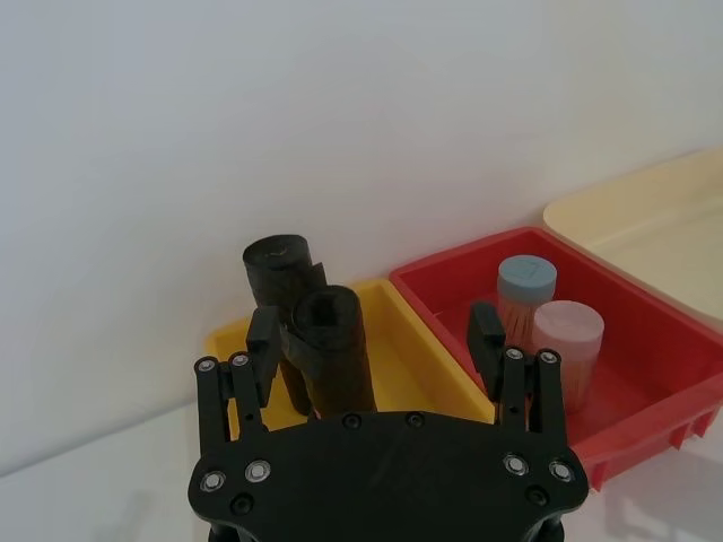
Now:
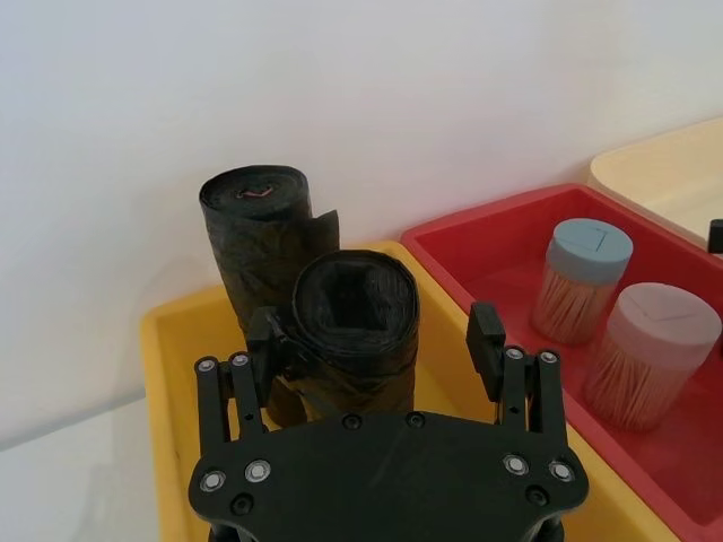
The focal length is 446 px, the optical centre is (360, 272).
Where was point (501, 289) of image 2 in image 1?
hidden
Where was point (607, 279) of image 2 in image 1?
[537, 300]
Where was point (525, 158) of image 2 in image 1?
[487, 210]
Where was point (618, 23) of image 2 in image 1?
[546, 107]
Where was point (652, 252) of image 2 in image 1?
[584, 278]
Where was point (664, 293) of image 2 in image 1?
[569, 307]
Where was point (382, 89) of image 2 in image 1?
[364, 174]
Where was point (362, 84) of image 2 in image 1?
[349, 172]
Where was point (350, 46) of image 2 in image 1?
[338, 151]
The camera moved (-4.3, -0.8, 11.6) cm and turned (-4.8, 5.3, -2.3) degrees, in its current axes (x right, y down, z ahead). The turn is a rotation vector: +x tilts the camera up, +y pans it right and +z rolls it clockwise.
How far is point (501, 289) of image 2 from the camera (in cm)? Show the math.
Same point in image 1: hidden, so can't triangulate
Estimated depth ≈ 38.8 cm
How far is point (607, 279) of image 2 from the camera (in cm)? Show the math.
Same point in image 1: (537, 300)
Lens distortion: small
Corrected for the turn = (537, 300) rotated by (4.8, -5.3, 2.3) degrees = (490, 268)
Disparity in x = 490 − 607 = -117 px
Pixels from centre = 490 − 360 = 130 px
Depth = (focal length × move right − pixels from centre × move ahead) / disparity = (446 × (-4.3) − 130 × 11.6) / (-117) = (-1917.8 − 1508) / (-117) = -3425.8 / (-117) = 29.3 cm
